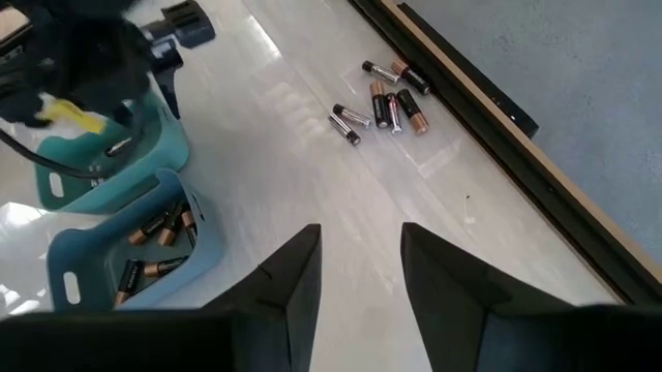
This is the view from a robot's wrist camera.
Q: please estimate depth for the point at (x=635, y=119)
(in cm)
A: 106.3 centimetres
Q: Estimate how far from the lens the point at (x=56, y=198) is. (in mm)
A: 358 millimetres
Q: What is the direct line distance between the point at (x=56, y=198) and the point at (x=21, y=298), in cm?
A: 13.7 centimetres
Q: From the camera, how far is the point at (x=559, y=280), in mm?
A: 262 millimetres
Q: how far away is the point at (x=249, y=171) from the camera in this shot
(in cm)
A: 36.6 centimetres
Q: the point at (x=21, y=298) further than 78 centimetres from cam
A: nope
